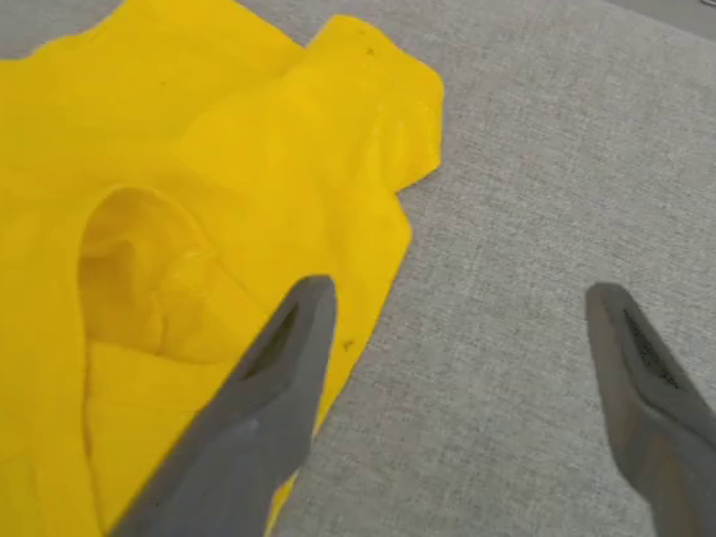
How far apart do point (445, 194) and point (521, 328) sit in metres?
0.047

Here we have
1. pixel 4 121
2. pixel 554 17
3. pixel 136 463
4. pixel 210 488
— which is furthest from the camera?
pixel 554 17

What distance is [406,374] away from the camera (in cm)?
17.4

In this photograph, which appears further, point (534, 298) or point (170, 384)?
point (534, 298)

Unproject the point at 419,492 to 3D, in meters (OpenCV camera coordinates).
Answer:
(0.016, 0.058, 0.165)

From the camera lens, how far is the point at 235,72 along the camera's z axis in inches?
8.01

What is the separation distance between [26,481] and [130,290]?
4.8cm

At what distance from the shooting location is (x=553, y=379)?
0.173 meters

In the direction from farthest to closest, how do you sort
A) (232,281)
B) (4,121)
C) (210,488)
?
(4,121) > (232,281) > (210,488)

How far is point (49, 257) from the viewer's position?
6.30 inches

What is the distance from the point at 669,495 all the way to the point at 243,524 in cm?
4.9

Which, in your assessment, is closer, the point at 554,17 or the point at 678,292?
the point at 678,292

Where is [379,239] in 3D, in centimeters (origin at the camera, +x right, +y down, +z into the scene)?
(0.7, -0.8, 17.8)

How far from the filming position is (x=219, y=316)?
17.1 cm

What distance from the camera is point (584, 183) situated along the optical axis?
194 millimetres

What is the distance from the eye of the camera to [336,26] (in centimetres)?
19.7

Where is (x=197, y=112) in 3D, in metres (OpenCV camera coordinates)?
(-0.047, -0.047, 0.193)

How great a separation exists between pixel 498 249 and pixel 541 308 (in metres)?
0.022

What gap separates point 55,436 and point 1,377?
0.018 m

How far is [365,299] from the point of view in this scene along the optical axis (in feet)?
0.573

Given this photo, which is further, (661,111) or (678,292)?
(661,111)

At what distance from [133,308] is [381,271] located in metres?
0.065

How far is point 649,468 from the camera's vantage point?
0.252 ft
